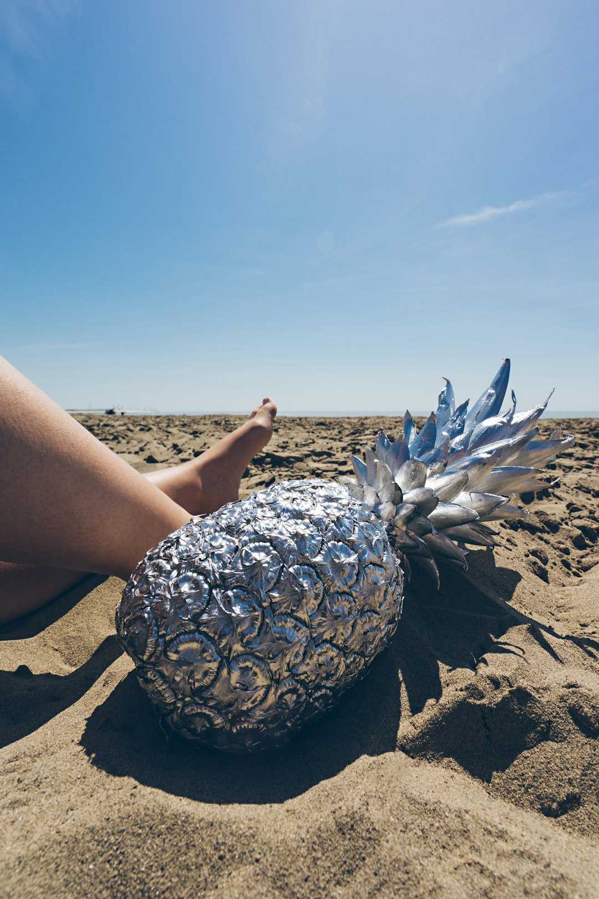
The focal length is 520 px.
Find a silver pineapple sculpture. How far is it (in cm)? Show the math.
Position in the image: (317, 572)
Opposite edges: (148, 694), (543, 410)
Size in pixels = sqrt((543 - 148)^2 + (694 - 410)^2) = 486 px
Physical size ≈ 25.0 cm
Distance from the camera = focal length * physical size / size in pixels = 520 * 25.0 / 486 = 26.7 cm
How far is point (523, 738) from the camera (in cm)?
25.0
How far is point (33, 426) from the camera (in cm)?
27.9
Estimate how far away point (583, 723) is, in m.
0.251
